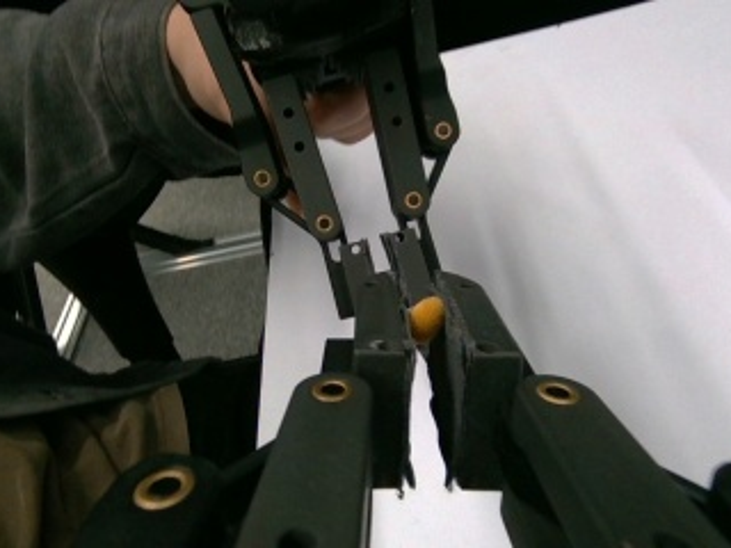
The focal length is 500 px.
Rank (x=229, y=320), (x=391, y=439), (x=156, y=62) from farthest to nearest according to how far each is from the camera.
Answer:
(x=229, y=320) → (x=156, y=62) → (x=391, y=439)

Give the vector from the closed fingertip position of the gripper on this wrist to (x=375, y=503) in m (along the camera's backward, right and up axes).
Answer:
(-0.105, -0.004, -0.094)

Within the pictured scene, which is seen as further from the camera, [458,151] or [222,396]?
[222,396]

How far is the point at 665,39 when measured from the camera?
0.382 metres

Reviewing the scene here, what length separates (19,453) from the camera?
12.40 inches

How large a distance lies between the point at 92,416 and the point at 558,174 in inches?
15.19

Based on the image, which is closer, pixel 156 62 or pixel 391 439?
pixel 391 439

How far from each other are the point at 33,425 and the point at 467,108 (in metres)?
0.390

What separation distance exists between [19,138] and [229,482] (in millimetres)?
300

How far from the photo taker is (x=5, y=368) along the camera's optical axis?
0.356 metres

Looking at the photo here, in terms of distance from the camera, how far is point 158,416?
400 mm

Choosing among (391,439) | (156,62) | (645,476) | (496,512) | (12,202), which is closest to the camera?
(645,476)

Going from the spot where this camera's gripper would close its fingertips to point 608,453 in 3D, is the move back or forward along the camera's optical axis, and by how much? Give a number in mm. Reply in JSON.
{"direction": "back", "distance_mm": 54}

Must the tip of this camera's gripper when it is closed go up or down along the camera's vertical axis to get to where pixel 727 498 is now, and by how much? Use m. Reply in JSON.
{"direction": "down", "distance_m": 0.018}

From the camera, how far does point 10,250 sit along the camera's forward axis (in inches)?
12.49

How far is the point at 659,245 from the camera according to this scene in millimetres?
267

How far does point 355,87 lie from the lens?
0.171 meters

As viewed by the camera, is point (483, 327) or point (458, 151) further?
point (458, 151)

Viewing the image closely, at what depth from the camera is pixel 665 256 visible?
0.262 metres

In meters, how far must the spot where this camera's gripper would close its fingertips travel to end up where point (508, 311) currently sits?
0.166

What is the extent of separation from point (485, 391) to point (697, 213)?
265mm

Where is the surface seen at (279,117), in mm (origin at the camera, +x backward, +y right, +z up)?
(-152, -26, 48)

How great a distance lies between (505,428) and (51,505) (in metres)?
0.360

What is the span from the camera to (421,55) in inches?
5.86

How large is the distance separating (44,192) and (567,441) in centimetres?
31.3

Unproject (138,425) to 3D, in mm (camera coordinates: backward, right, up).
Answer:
(-381, -175, -117)

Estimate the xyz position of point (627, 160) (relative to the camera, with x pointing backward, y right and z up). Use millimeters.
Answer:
(-312, 165, 71)
